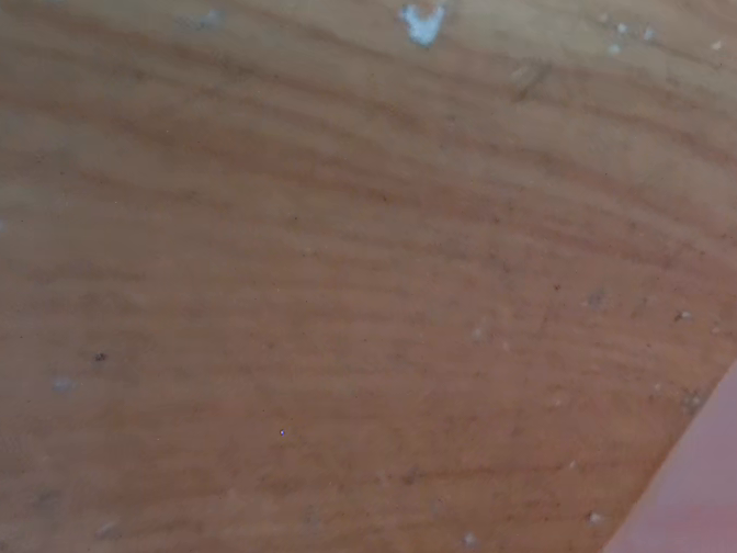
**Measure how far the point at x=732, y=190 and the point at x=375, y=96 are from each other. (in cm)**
That's roughly 5.1 cm.

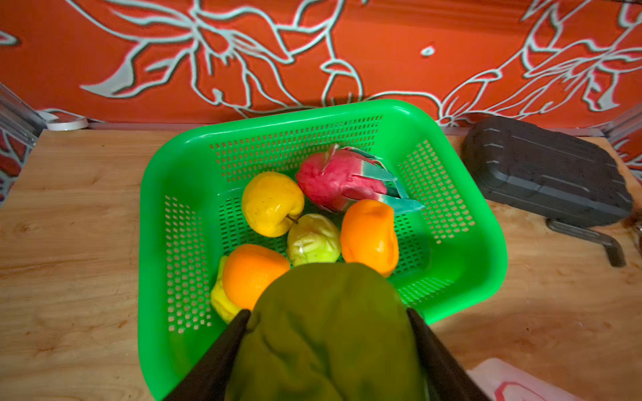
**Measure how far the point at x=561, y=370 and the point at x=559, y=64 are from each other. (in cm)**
That's roughly 44.9 cm.

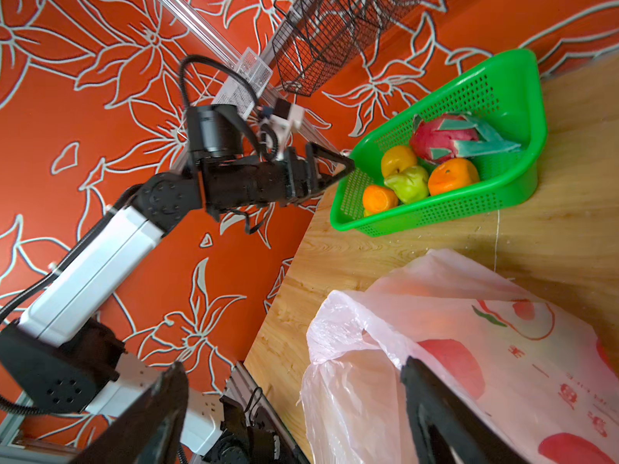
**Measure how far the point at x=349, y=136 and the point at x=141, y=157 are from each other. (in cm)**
That's roughly 62.3 cm.

